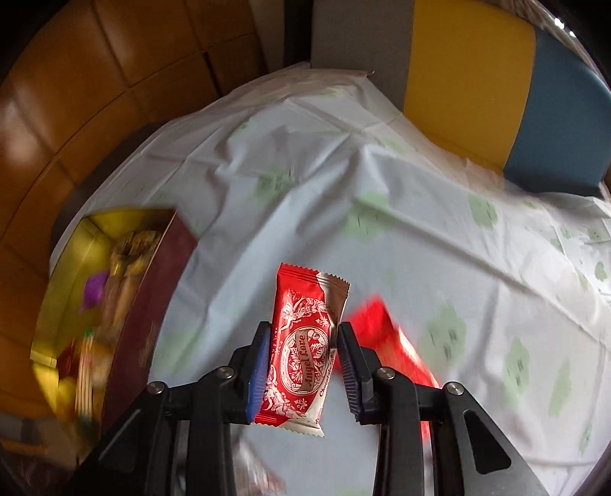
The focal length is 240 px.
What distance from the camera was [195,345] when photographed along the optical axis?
0.614 ft

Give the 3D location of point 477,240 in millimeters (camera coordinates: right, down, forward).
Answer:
(181, -27, 195)

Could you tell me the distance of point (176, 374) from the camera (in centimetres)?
17.5

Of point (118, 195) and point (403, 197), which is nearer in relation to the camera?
point (403, 197)

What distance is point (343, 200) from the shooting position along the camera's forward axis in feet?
0.76

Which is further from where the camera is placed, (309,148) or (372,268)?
(309,148)

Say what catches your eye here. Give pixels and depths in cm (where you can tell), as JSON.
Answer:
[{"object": "chair", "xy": [497, 88]}, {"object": "long red packet", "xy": [386, 343], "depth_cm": 15.6}]

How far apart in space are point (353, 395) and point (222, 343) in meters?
0.14

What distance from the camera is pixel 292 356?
0.11 m

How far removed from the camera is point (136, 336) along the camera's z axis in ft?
0.52

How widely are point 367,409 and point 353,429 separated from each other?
0.340 feet

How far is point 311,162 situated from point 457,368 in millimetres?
272

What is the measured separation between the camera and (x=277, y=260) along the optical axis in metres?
0.22

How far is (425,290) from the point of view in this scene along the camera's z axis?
18.3 centimetres

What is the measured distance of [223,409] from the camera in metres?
0.06

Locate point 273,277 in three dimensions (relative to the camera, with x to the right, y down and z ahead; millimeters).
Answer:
(-27, 10, 212)

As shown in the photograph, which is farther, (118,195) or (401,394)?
(118,195)

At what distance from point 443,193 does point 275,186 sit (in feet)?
0.65
